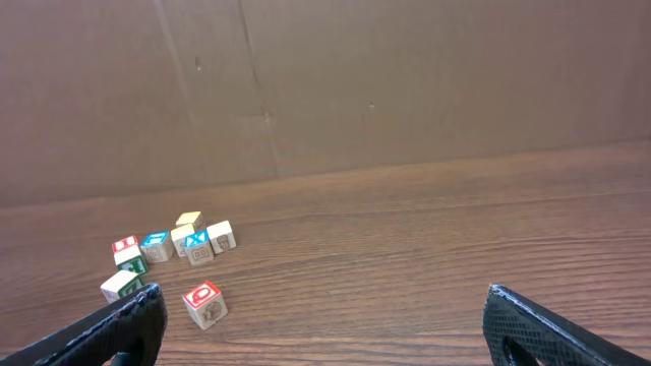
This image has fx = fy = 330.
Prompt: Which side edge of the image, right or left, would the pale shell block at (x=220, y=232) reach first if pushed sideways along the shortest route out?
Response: Left

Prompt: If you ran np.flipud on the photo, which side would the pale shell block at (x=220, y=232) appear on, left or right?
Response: Left

